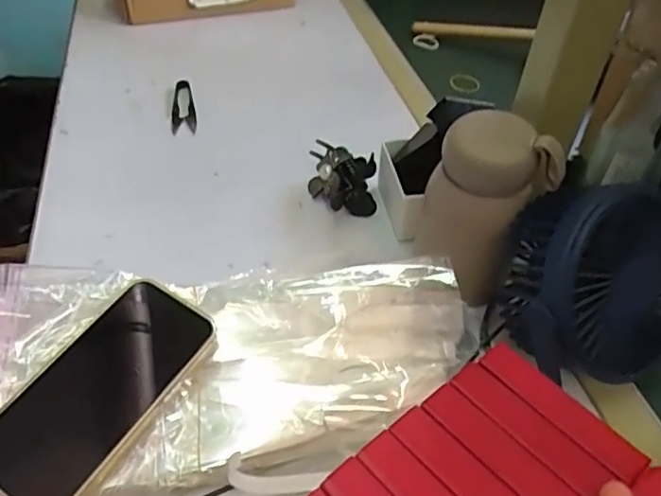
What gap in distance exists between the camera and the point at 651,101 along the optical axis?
1.587 feet

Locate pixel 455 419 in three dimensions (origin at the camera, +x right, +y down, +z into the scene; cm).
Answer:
(6.3, 8.6, 29.2)

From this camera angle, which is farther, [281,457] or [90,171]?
[90,171]

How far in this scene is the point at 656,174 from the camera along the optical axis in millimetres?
445

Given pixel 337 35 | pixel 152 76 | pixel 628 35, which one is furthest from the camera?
pixel 337 35

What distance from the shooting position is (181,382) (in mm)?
361

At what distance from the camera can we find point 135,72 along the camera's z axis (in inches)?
28.96

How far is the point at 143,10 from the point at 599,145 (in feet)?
2.138

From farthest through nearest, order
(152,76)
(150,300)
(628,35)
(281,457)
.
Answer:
(150,300), (152,76), (628,35), (281,457)

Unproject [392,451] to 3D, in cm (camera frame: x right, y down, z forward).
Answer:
(3.0, 9.7, 27.6)

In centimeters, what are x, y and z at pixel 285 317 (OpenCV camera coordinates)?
(-3.2, 4.9, 41.0)

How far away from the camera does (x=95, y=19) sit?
84.5cm

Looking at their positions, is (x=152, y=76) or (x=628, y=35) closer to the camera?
(x=628, y=35)

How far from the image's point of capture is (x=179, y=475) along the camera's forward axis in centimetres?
34.0

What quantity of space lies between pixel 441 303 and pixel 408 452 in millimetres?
156

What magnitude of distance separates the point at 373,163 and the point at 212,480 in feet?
1.049

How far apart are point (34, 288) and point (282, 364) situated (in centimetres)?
17.5

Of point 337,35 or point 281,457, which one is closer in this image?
point 281,457

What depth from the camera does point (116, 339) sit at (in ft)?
4.995

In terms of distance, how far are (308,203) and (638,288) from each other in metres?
0.296

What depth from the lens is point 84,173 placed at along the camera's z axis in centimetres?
66.2

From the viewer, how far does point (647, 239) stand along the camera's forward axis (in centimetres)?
36.7

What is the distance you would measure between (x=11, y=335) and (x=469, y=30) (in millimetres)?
766
